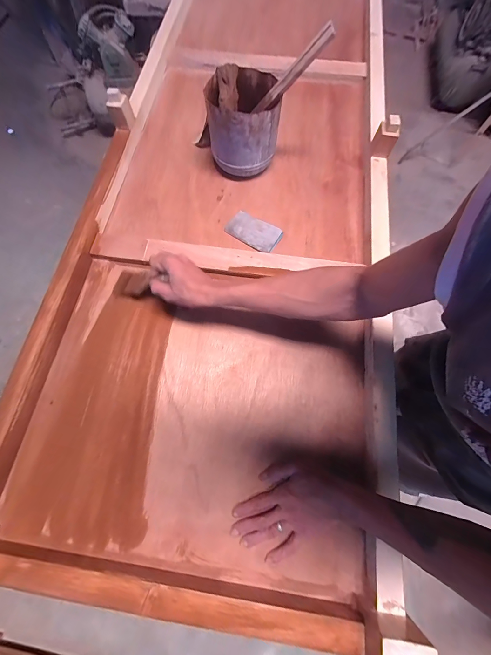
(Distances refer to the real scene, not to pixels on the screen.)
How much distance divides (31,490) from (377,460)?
539mm

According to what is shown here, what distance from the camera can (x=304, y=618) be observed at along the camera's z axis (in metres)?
0.358

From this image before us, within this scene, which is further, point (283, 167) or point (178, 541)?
point (283, 167)

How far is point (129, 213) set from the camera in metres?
0.589

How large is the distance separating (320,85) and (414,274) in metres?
0.765

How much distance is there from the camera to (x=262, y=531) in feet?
1.321

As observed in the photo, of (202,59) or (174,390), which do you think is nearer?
(174,390)

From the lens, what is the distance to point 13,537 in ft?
1.381

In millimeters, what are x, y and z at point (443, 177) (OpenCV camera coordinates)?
(1514, -1152, 2070)

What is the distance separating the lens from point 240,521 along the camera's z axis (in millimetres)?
414

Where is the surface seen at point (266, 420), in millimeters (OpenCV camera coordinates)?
(37, 161, 479)

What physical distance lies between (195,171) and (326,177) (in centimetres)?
31.4

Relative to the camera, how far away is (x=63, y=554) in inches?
15.96

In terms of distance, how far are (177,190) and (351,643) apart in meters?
0.822

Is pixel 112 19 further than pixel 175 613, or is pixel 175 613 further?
pixel 112 19

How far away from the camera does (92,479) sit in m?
0.447

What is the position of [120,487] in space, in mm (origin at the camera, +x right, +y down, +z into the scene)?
(-202, 256, 445)

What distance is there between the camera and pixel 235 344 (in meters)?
0.514

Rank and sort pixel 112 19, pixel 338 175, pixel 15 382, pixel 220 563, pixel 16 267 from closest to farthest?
pixel 220 563, pixel 15 382, pixel 338 175, pixel 112 19, pixel 16 267

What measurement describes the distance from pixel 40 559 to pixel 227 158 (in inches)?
29.73

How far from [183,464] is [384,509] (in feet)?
0.981

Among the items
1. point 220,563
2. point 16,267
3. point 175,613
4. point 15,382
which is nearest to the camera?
point 175,613

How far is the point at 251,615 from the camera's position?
36.2 centimetres
